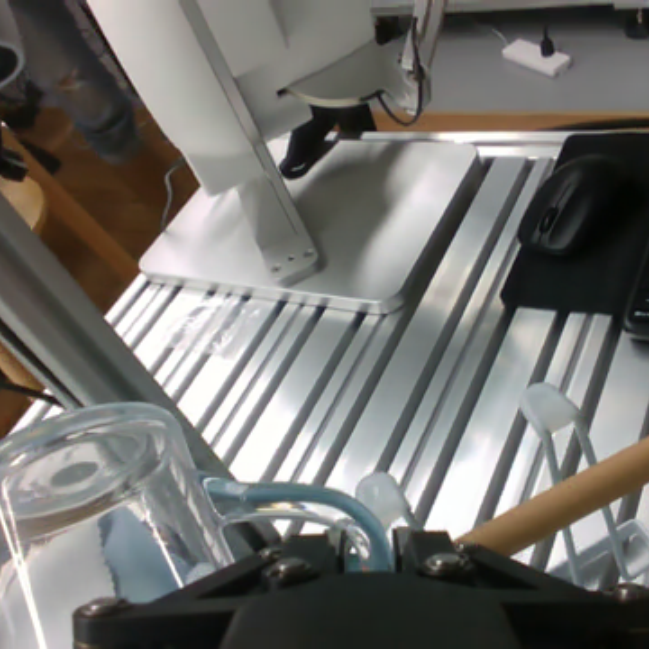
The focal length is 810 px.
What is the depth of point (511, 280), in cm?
62.2
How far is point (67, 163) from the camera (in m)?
2.863
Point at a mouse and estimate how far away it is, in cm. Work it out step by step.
Location: (575, 199)
Endpoints: (530, 250), (615, 159)
Apparent size = √((615 - 530)² + (250 - 159)²) = 125 px
Physical size ≈ 9.9 cm
Depth = focal length × physical size / apparent size = 810 × 9.9 / 125 = 64.2 cm
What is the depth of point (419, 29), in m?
0.556
